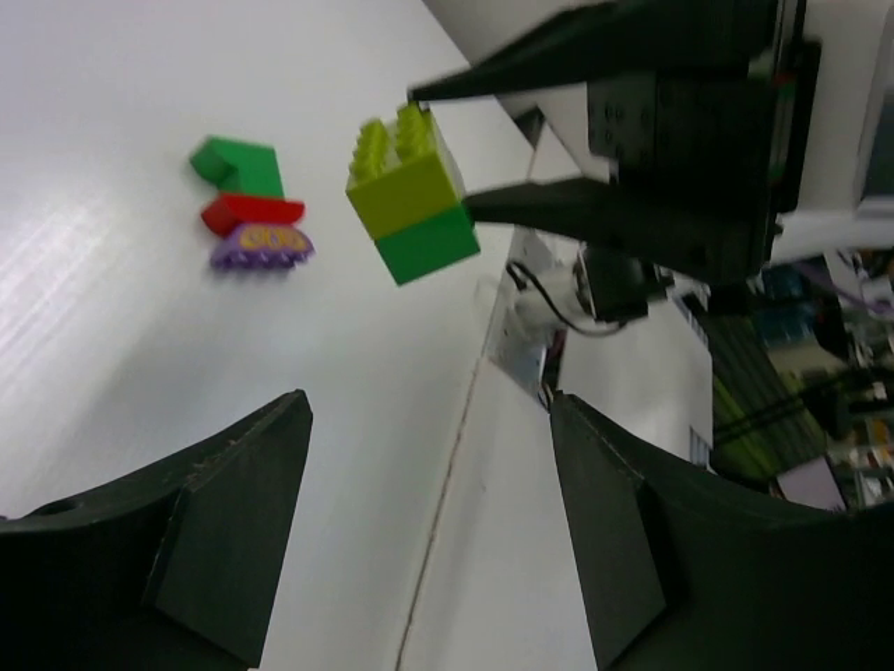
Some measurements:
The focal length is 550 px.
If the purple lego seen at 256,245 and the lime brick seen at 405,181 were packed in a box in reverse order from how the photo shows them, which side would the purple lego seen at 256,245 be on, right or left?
right
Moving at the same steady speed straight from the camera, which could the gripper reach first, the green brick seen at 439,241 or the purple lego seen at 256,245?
the green brick
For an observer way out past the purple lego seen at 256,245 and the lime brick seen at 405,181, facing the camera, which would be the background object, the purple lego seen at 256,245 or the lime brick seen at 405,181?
the lime brick
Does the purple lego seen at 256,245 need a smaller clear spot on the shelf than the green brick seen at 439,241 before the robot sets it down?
no
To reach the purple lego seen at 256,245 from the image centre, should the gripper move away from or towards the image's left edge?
towards
